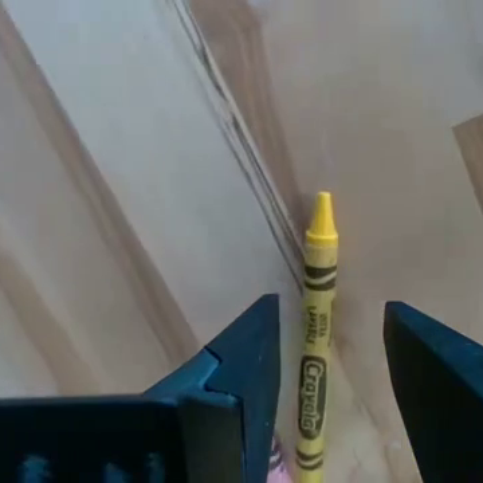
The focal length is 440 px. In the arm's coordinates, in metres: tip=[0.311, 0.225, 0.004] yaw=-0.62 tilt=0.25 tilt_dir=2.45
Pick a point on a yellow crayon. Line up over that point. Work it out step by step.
Yellow crayon: pixel (314, 334)
Where the gripper would land: (349, 296)
Gap right in the picture ~ -0.009 m
Gap up in the picture ~ -0.010 m
Picture right, in the arm's axes = (cos(yaw), sin(yaw)) = (cos(-0.62), sin(-0.62)) = (0.814, -0.581)
Picture up, in the arm's axes = (-sin(yaw), cos(yaw)) = (0.581, 0.814)
Move = gap right * picture right + gap up * picture up = -0.009 * (0.814, -0.581) + (-0.010) * (0.581, 0.814) = (-0.013, -0.003) m
Goal = tip + move = (0.311, 0.225) + (-0.013, -0.003) = (0.298, 0.222) m
Length of the move = sqrt((-0.013)**2 + (-0.003)**2) = 0.013 m
Already lined up (within 0.02 m)? 0.013 < 0.02, so yes
